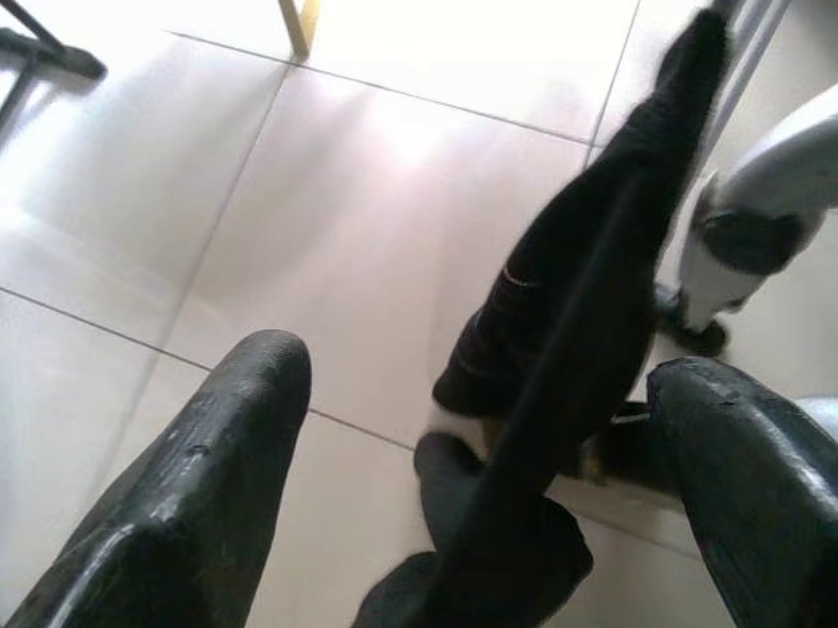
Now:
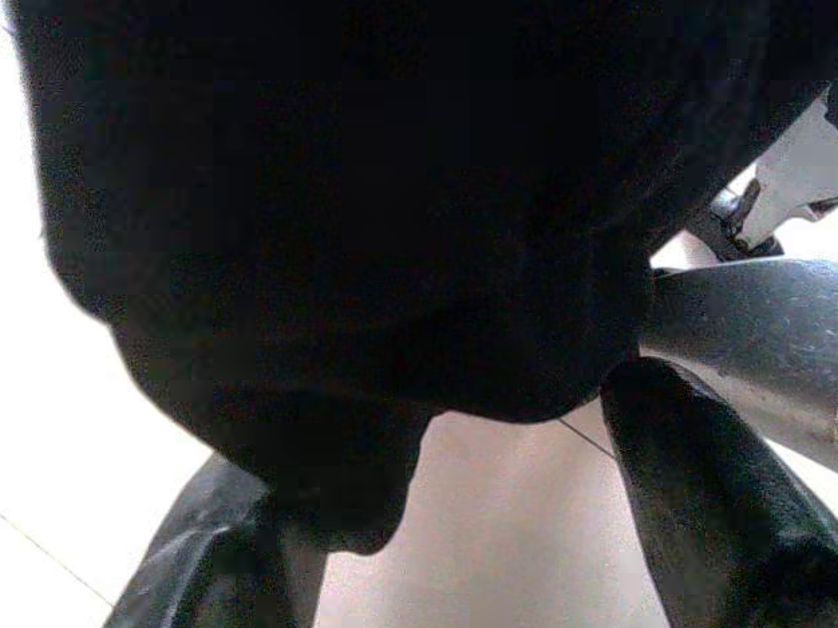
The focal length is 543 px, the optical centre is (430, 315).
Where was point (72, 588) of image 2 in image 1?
out of view
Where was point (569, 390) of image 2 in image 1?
[560, 543]
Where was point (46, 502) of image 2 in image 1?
out of view
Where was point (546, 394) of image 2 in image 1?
[552, 548]
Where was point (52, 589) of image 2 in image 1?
out of view
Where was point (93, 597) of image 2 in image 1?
out of view
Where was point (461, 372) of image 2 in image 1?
[518, 551]
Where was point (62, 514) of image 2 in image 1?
out of view
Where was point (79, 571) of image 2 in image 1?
out of view
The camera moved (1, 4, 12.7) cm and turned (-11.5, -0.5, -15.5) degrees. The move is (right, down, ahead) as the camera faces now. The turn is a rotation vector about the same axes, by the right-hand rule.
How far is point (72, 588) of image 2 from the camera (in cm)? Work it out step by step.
In image 1: out of view, so can't triangulate
Depth by eye ≈ 64.5 cm
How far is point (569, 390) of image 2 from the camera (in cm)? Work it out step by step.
In image 1: (560, 543)
Lens distortion: small
Without the rotation = (560, 543) rotated by (11.5, 0.5, 15.5) degrees = (509, 449)
Disparity in x = 509 - 569 = -60 px
Pixels from centre = 509 - 430 = 79 px
Depth = (focal length · move right - pixels from centre · move ahead) / disparity = (543 · 1 - 79 · 12.7) / (-60) = (543 - 1003.3) / (-60) = -460.3 / (-60) = 7.7 cm
